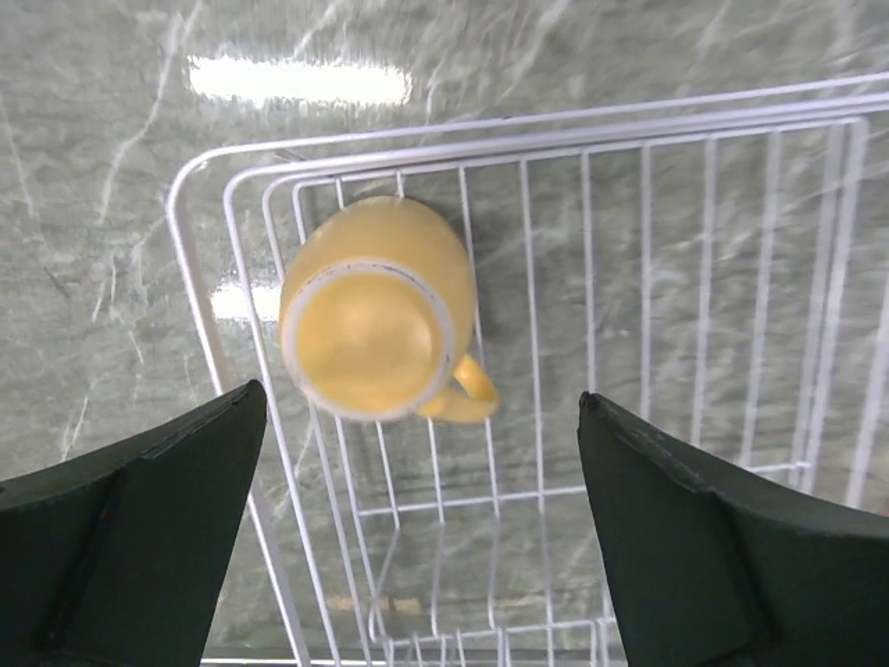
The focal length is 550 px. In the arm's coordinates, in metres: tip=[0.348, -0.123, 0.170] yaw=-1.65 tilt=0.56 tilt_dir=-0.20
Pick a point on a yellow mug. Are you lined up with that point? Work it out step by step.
Yellow mug: pixel (378, 295)
Going straight down, the gripper lands at: (418, 360)
Error right in the picture ~ -0.013 m
Error up in the picture ~ 0.022 m
Picture right, in the arm's axes = (cos(yaw), sin(yaw)) = (cos(-1.65), sin(-1.65)) = (-0.079, -0.997)
Picture up, in the arm's axes = (-sin(yaw), cos(yaw)) = (0.997, -0.079)
Move = error right * picture right + error up * picture up = -0.013 * (-0.079, -0.997) + 0.022 * (0.997, -0.079) = (0.023, 0.011) m
New position = tip + move = (0.348, -0.123) + (0.023, 0.011) = (0.371, -0.112) m
Distance to move = sqrt(0.023**2 + 0.011**2) = 0.025 m
Lined up (within 0.02 m)? 0.025 >= 0.02, so no
